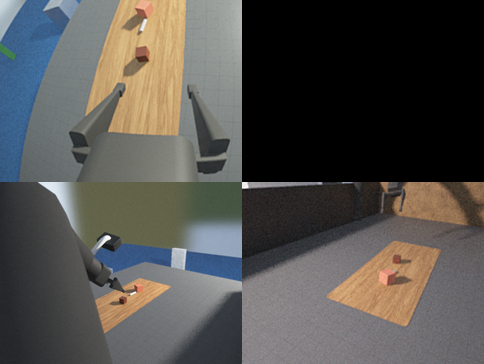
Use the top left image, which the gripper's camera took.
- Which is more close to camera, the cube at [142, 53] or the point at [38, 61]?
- The cube at [142, 53].
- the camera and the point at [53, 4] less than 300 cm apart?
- Yes.
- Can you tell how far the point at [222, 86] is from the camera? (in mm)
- 272 mm.
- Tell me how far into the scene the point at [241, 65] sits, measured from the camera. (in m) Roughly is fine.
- 0.26 m.
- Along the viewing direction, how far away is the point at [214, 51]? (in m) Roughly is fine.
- 0.30 m.
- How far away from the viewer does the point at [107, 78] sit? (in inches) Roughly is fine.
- 16 in.
